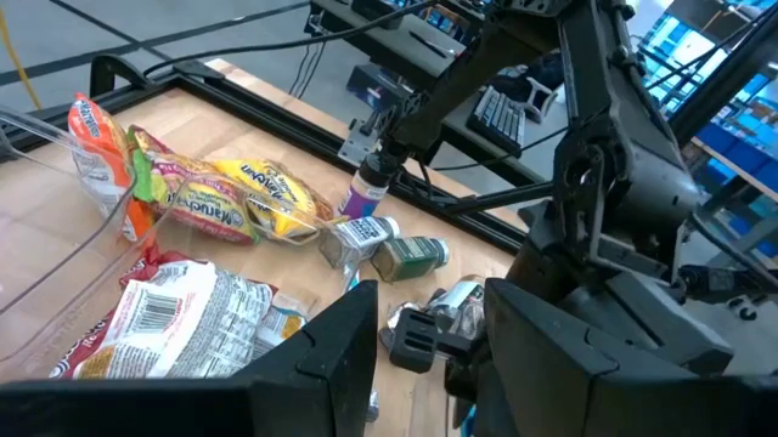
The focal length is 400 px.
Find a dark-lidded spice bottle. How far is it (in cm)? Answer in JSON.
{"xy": [409, 256], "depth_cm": 50.7}
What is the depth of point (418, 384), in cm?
41.7
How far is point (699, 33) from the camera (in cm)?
418.9
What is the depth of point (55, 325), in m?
0.300
